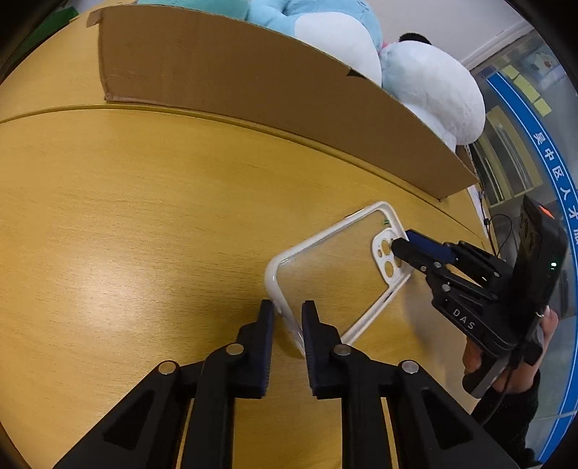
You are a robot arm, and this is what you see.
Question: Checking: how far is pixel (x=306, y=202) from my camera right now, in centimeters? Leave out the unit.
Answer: 16.4

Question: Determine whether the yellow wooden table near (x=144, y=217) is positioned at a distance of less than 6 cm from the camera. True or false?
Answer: False.

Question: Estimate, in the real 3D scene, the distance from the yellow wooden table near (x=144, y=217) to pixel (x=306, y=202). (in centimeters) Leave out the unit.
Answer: 11.3

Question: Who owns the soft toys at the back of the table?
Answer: Can't tell from the photo

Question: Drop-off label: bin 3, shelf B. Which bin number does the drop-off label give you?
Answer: Bin 3

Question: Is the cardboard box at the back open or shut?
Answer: Open at the top

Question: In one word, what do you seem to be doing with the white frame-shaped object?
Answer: Grasping

